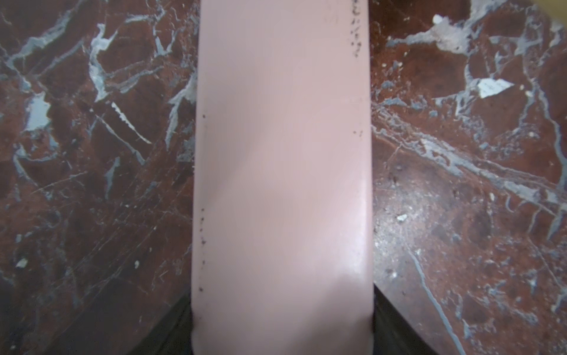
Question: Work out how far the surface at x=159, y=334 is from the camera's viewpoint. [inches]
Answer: 2.8 in.

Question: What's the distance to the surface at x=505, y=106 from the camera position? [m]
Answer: 0.102 m.

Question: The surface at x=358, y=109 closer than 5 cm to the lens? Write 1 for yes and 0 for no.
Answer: 0

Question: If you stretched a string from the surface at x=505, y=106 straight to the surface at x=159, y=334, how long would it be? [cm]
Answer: 18.4 cm.

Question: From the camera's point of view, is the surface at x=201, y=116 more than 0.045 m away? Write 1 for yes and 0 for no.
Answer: 1

